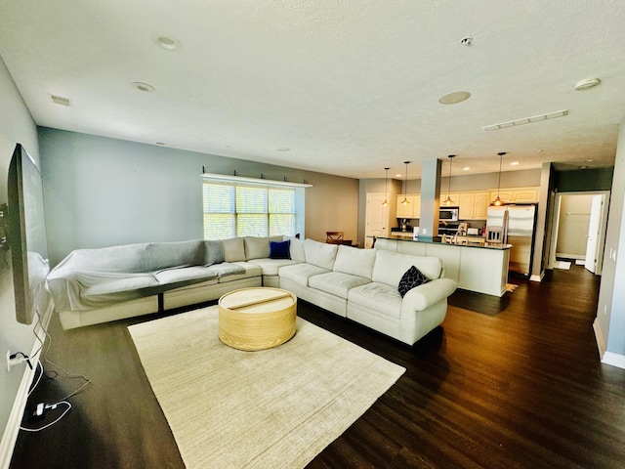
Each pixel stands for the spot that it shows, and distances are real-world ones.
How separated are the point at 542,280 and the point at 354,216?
5045mm

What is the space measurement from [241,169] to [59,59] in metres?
3.79

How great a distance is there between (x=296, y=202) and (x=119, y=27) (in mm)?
5642

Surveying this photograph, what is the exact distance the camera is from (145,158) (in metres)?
4.49

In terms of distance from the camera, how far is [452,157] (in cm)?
521

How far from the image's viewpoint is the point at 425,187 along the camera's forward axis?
18.0ft

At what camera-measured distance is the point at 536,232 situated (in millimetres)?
5836

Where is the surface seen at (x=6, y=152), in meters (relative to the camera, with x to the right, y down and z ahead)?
(-2.40, -0.64, 1.99)

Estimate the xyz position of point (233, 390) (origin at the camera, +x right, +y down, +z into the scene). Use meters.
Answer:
(-0.63, 1.25, 2.03)

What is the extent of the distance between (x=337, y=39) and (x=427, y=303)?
2400 millimetres

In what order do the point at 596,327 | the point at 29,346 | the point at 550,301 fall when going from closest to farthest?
the point at 29,346, the point at 596,327, the point at 550,301

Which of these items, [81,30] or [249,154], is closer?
[81,30]

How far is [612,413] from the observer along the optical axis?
186 centimetres

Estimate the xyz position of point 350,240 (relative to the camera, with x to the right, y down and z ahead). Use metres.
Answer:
(1.20, 0.20, 8.07)

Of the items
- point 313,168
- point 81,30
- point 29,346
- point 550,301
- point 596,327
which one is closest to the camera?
point 81,30

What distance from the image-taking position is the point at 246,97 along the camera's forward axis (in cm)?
256

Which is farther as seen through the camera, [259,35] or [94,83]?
[94,83]

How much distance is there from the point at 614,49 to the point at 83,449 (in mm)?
4265

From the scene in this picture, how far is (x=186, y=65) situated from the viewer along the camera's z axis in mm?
2020

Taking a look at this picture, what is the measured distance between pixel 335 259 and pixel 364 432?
2855 millimetres

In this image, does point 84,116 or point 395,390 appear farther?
point 84,116

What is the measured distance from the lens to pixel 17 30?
164 cm

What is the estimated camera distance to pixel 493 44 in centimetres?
169
